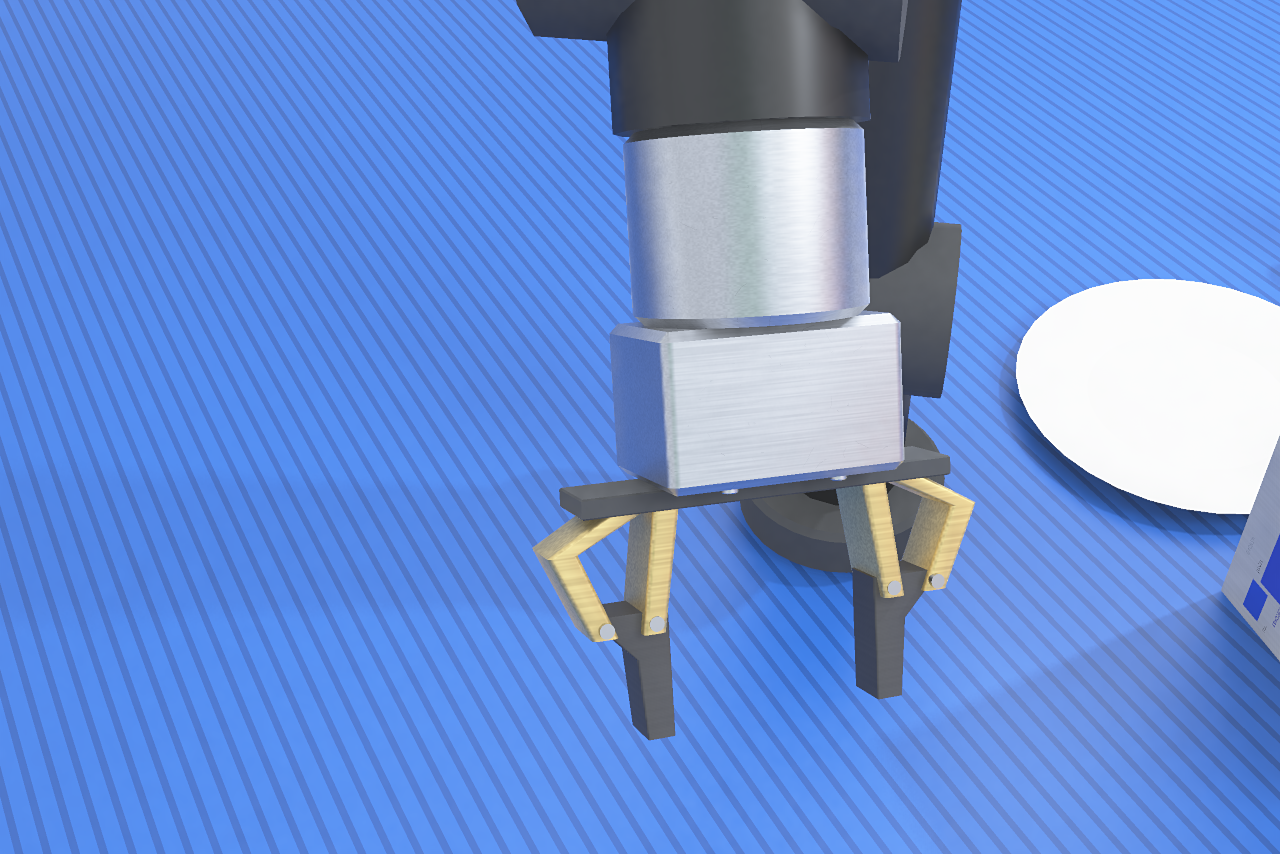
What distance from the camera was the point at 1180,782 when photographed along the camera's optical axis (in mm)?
777

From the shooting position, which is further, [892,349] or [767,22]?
[892,349]

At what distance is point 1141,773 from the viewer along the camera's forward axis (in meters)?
0.782

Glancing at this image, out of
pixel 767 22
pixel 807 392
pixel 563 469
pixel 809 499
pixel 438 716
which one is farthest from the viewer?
pixel 563 469

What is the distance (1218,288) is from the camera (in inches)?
41.26

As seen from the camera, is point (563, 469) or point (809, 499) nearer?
point (809, 499)

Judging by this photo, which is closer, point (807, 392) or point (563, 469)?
point (807, 392)

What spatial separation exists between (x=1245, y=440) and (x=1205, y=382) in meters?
0.058

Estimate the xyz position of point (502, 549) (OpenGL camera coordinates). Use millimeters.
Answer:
(-86, -77, -912)

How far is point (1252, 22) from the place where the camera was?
4.420 feet

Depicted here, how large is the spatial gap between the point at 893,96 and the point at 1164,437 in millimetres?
365

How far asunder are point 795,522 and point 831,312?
1.585ft

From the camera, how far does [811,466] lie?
0.412 m

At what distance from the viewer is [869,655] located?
451 mm

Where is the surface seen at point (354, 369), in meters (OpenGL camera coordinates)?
(-0.203, 0.041, -1.040)

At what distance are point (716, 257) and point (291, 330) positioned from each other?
736 mm

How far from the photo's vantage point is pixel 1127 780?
0.779 metres

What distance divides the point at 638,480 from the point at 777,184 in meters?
0.098

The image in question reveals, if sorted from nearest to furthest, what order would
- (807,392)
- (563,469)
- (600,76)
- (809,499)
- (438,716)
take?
(807,392), (438,716), (809,499), (563,469), (600,76)

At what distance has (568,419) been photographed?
39.18 inches

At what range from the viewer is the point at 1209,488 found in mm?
914

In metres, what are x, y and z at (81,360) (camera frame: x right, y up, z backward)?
(-0.405, 0.048, -1.057)

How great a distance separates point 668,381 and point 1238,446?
2.209 feet
